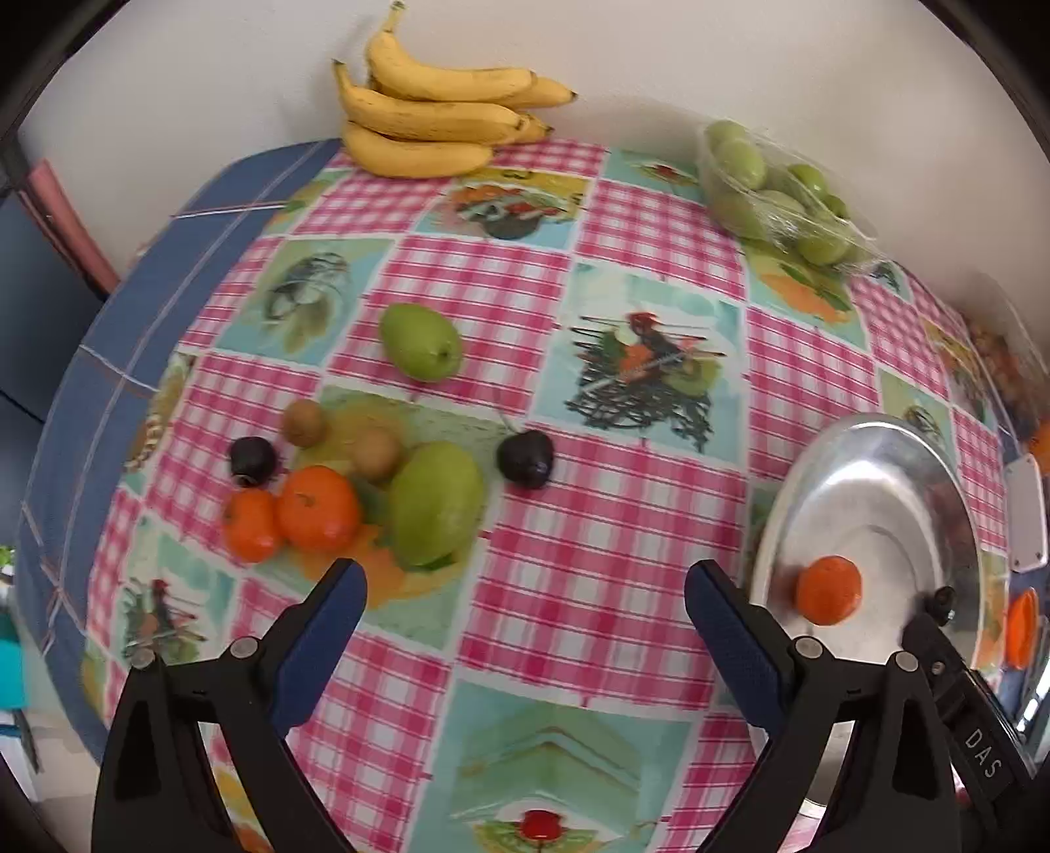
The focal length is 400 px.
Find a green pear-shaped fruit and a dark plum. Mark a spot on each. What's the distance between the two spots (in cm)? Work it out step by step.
Green pear-shaped fruit: at (420, 342), depth ≈ 18.8 cm
Dark plum: at (252, 457), depth ≈ 18.1 cm
Difference across the image ≈ 11.0 cm
Depth difference = 18.8 − 18.1 = 0.7 cm
Total distance = √(difference across the image² + depth difference²) = √(11.0² + 0.7²) = 11.0 cm
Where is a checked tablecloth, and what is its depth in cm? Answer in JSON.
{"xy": [590, 537], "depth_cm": 18.4}
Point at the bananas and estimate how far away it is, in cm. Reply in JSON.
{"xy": [440, 118], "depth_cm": 24.7}
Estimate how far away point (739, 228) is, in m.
0.252
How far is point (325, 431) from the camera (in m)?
0.205
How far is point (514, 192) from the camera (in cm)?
28.4
